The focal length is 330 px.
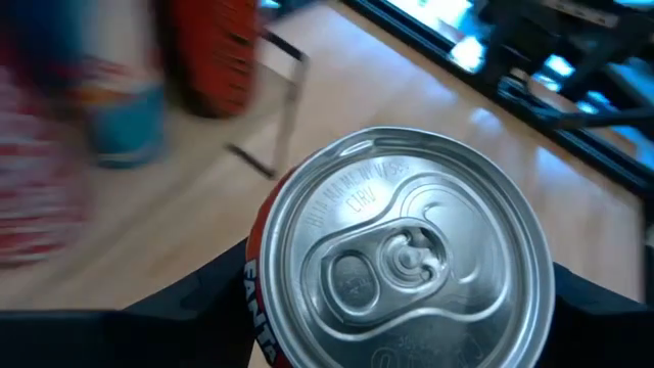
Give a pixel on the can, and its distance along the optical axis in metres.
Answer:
(399, 257), 0.070 metres

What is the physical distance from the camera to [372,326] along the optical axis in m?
0.065

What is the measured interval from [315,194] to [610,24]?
387mm

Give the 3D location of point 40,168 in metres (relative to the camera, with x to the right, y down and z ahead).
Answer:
(-0.123, -0.008, 0.139)

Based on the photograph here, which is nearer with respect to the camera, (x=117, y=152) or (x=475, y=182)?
(x=475, y=182)

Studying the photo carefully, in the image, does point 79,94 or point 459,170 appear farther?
point 79,94

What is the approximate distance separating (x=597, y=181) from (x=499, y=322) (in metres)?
0.695

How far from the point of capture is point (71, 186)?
162 millimetres

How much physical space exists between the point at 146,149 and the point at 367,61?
18.79 inches

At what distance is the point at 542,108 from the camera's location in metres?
0.621

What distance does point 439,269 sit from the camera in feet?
0.228

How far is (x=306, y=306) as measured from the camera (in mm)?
66

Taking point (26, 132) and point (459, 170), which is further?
point (26, 132)

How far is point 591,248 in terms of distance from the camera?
1.623 feet

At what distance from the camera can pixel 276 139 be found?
0.439 metres

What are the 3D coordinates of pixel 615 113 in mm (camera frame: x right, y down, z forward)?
(480, -123, 549)

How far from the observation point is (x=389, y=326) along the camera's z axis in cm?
6.5

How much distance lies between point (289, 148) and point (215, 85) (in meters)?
0.231
